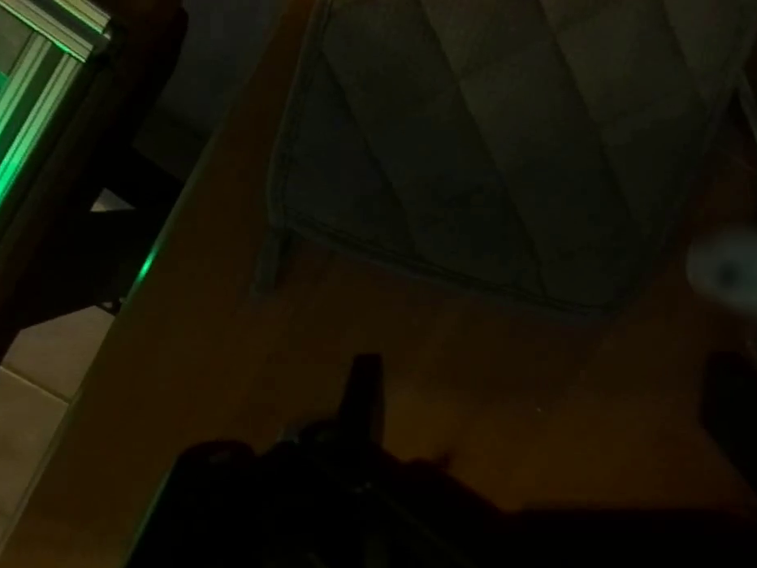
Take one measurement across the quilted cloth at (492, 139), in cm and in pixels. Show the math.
Real size ≈ 21.8 cm
Endpoints: (283, 120), (699, 159)
Size in the image = √((699 − 283)² + (159 − 120)²) = 418 px
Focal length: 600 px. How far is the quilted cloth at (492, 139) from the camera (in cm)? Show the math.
Depth = focal length × real size ÷ size in the image = 600 × 21.8 ÷ 418 = 31.3 cm
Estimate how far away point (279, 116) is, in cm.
30.9
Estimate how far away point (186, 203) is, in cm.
31.6
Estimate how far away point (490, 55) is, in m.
0.304
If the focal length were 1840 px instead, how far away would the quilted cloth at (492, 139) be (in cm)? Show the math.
Depth = focal length × real size ÷ size in the image = 1840 × 21.8 ÷ 418 = 96.0 cm
